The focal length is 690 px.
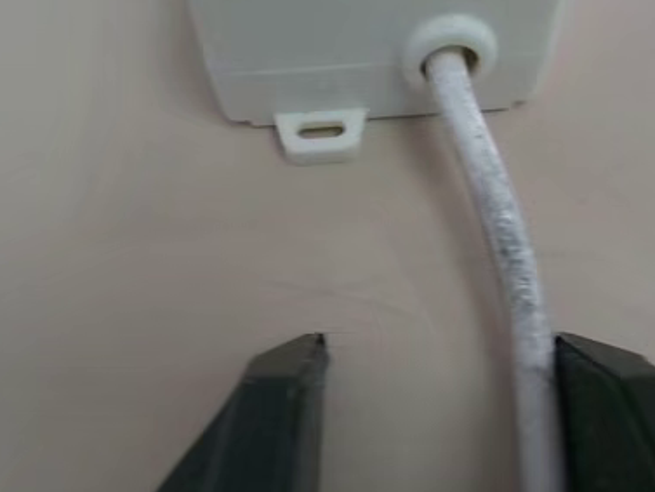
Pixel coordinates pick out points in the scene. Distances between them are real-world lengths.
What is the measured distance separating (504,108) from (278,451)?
0.084 meters

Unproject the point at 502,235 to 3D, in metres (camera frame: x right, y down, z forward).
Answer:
(0.027, -0.002, 0.103)

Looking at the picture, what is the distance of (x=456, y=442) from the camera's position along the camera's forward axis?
0.312 ft

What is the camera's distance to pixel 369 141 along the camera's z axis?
0.129 meters

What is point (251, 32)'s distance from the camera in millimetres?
115

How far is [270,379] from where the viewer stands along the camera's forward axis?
83 mm

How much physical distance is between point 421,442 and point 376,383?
0.012m

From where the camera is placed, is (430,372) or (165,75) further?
(165,75)

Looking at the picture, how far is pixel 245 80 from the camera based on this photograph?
123 mm

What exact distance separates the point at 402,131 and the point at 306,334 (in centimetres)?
4.4

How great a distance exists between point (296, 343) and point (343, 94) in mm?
47

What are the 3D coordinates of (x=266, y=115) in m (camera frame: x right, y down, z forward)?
(-0.011, -0.024, 0.130)

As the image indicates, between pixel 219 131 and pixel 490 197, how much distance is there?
0.054 meters

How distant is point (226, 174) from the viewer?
128 millimetres

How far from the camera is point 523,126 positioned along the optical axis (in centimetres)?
12.6

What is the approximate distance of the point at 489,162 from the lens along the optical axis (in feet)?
0.358

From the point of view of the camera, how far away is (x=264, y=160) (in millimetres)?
129

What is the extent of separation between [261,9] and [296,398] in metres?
0.064

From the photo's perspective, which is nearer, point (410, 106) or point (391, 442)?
point (391, 442)

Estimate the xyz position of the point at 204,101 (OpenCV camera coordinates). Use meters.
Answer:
(-0.023, -0.027, 0.136)

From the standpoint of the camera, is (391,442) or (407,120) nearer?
(391,442)
